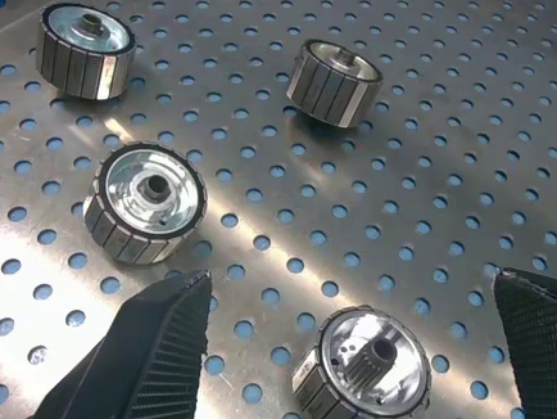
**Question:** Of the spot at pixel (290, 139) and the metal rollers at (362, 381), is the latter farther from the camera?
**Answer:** no

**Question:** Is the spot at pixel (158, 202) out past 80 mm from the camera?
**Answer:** yes

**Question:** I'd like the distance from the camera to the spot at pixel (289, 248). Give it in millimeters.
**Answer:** 198

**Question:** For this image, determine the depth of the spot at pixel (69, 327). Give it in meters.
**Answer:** 0.168

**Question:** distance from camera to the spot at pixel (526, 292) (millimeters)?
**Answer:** 89

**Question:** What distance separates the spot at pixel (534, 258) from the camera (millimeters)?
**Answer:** 213

